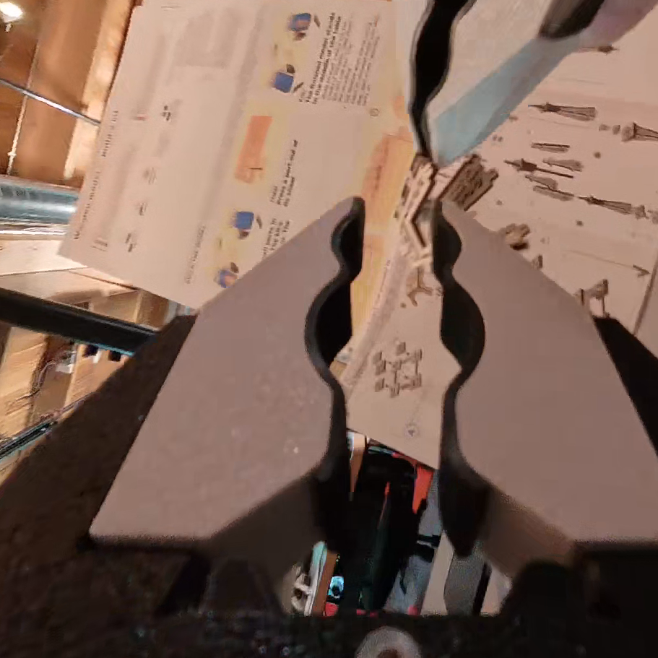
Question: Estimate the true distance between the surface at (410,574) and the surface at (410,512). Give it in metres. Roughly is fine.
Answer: 0.20 metres.

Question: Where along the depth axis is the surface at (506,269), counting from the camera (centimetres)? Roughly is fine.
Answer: 10 centimetres.

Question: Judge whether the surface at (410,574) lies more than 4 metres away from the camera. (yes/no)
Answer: No.

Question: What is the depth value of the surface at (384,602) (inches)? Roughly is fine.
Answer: 84 inches.

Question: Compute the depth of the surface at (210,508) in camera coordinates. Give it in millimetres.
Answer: 71 millimetres.

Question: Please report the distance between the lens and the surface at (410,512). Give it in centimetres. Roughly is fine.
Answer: 215 centimetres.

